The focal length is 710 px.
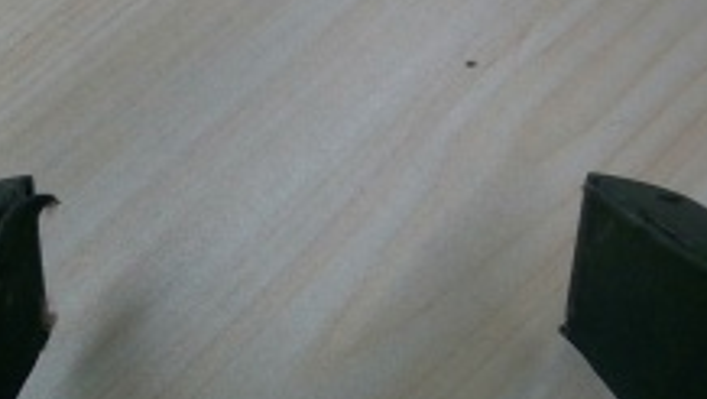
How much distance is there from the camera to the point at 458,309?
0.120 meters

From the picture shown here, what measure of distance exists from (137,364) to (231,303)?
0.017 meters

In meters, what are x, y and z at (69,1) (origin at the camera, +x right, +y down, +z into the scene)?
(-0.052, -0.036, 0.122)

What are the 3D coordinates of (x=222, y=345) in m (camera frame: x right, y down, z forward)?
(-0.021, 0.023, 0.109)

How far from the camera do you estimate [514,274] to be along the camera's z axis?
12.4cm

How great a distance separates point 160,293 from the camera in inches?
4.29

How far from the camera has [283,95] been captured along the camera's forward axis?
12.6 cm

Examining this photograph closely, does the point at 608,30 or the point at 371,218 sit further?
the point at 608,30

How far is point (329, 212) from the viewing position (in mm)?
121

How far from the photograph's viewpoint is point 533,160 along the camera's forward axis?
0.132m

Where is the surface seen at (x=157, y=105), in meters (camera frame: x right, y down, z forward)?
(-0.034, -0.016, 0.119)

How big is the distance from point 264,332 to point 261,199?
22mm

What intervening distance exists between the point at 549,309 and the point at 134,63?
83mm

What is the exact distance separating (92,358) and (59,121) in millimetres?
40

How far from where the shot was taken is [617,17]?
147 millimetres

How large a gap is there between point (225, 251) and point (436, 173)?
0.131 feet

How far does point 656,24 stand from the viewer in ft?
0.486

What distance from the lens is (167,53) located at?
0.123 meters

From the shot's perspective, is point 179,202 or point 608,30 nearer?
point 179,202

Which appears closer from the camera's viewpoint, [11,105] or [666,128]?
[11,105]

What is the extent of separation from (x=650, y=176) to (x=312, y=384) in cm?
7.4
